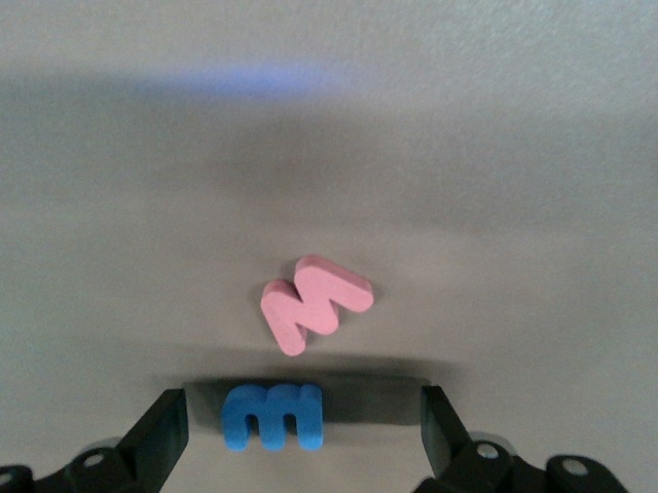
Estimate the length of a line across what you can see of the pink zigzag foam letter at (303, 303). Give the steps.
True span ≈ 3.1 cm
Opposite edges: (271, 326), (351, 272)
Span in the image = √((351 − 271)² + (326 − 272)²) = 97 px
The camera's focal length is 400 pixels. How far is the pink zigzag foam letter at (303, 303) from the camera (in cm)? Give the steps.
Distance from the camera = focal length × true span / span in the image = 400 × 3.1 / 97 = 12.8 cm
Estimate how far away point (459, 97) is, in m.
0.10
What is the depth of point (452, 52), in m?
0.10
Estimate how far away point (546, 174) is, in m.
0.11
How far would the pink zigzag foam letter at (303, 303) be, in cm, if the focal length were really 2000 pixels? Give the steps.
Distance from the camera = focal length × true span / span in the image = 2000 × 3.1 / 97 = 63.9 cm
